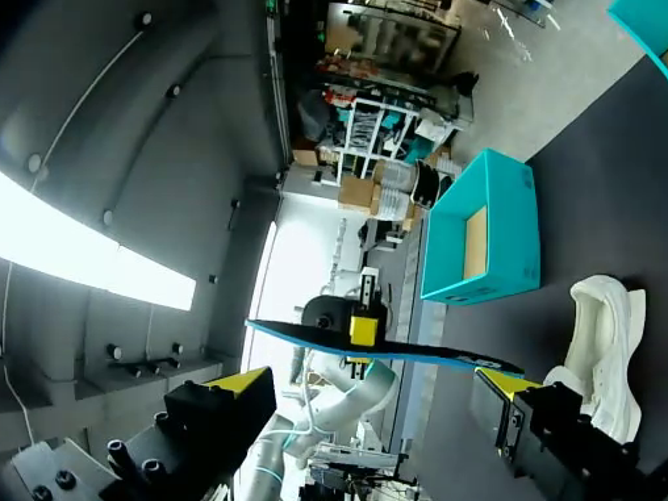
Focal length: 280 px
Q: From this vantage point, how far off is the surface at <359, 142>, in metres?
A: 3.856 m.
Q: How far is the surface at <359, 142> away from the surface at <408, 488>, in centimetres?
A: roughly 415.5 cm
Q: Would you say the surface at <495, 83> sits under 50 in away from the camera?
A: no
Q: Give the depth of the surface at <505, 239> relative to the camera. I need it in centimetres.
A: Close to 45.3 cm.
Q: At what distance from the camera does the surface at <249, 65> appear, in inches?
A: Around 110.0 in.
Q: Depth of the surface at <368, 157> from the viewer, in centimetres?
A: That's 412.5 cm.
